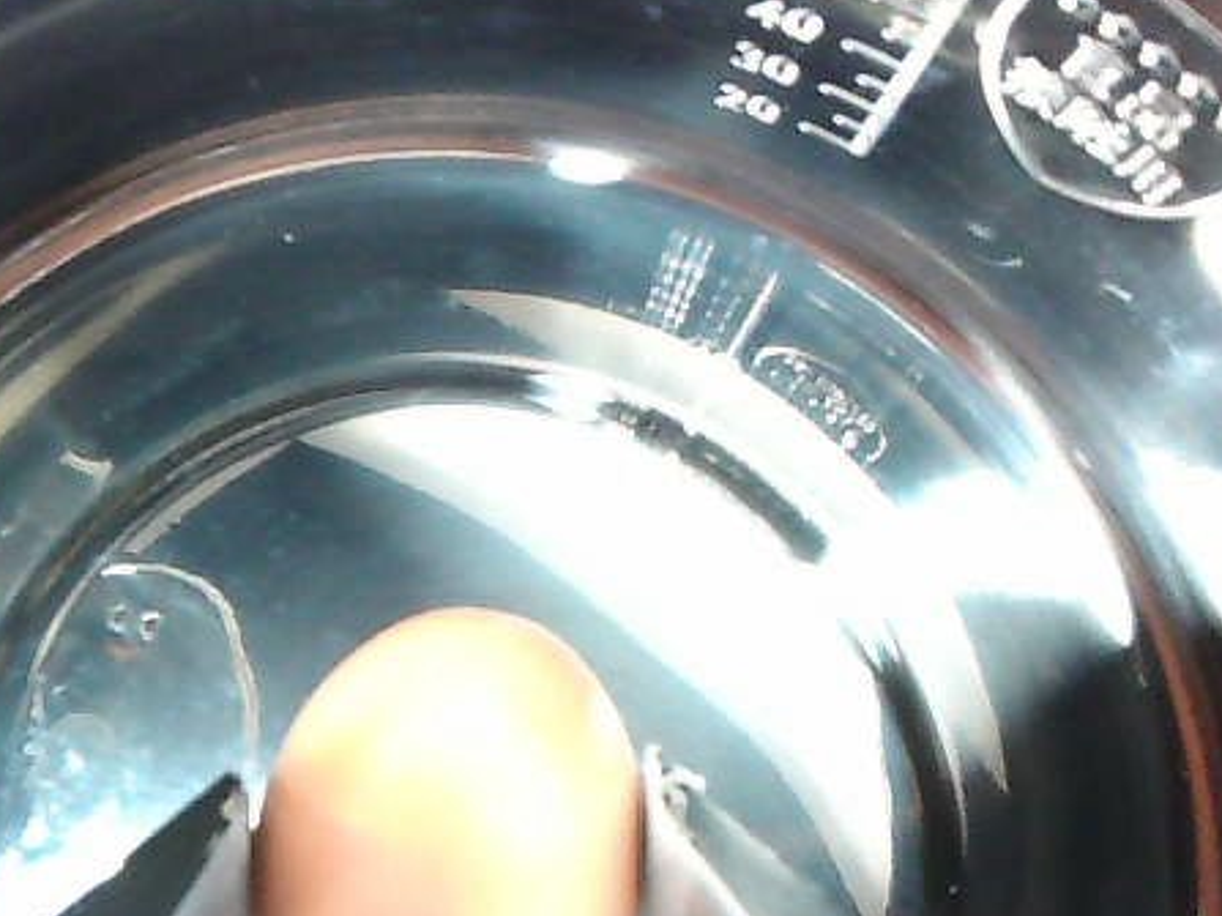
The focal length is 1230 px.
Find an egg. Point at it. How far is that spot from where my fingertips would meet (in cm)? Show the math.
Where the fingertips would meet: pixel (463, 807), depth ≈ 13.4 cm
Egg: pixel (446, 859), depth ≈ 10.5 cm
Forward = object depth - fingertip depth = 10.5 - 13.4 = -2.9 cm
Right of the fingertips ≈ -0.1 cm
Down from the fingertips ≈ -0.1 cm
Straight-line distance = √(forward² + right² + down²) = √((-2.9)² + (-0.1)² + (-0.1)²) = 2.9 cm
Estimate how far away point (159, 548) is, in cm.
18.1
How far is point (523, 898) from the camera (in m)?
0.106
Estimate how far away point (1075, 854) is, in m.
0.158
